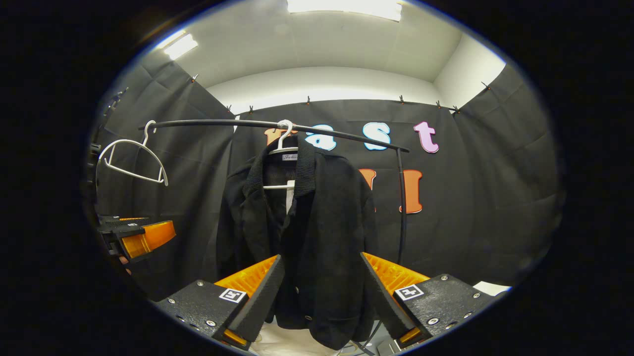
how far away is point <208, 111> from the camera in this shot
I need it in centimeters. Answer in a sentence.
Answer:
From the lens, point <208, 111> is about 91.3 cm away.
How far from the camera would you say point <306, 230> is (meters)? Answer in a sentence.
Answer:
The distance between the lens and point <306, 230> is 0.277 m.
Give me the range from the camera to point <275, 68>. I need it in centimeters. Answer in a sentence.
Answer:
Point <275, 68> appears at a camera distance of 160.5 cm.
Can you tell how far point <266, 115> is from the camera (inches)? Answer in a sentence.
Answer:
From the viewpoint of this photo, point <266, 115> is 49.2 in away.
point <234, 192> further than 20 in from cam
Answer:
No
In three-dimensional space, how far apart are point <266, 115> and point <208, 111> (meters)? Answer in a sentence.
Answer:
In the real scene, point <266, 115> and point <208, 111> are separated by 0.527 m, point to point.
